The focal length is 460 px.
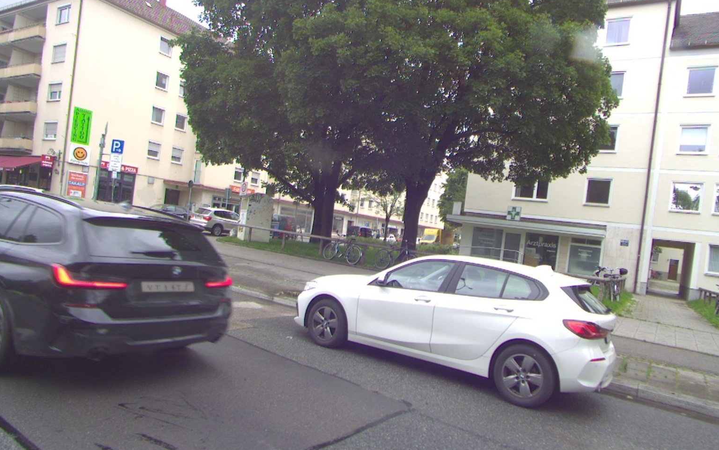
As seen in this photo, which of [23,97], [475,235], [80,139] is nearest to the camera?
[475,235]

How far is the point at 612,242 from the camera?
2474cm

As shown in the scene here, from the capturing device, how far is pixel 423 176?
17450 mm

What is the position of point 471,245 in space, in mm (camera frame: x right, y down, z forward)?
(7174, 1240, 29214)

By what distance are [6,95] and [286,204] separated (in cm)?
2431

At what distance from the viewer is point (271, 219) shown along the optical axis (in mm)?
21352

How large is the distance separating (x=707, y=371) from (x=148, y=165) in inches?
1566

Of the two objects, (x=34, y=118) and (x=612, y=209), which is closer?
(x=612, y=209)

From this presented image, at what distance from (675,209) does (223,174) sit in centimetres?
3499

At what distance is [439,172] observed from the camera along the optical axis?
1465 centimetres

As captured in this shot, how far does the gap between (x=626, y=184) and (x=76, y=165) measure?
1423 inches

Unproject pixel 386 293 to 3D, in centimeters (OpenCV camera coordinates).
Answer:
(35, 83, 578)

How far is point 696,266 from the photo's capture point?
22486 millimetres

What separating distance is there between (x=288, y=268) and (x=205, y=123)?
815cm

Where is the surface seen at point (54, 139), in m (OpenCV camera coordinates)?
(-21.87, -5.87, 35.24)

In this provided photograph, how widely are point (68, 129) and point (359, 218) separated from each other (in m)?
35.2

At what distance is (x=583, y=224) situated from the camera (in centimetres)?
2573

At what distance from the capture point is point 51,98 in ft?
119

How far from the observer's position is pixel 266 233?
21287 millimetres

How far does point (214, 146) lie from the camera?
919 inches

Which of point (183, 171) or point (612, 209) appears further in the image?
point (183, 171)

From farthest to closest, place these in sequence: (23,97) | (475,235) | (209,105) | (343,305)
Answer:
(23,97) > (475,235) > (209,105) > (343,305)

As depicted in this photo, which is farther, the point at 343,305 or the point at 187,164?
the point at 187,164
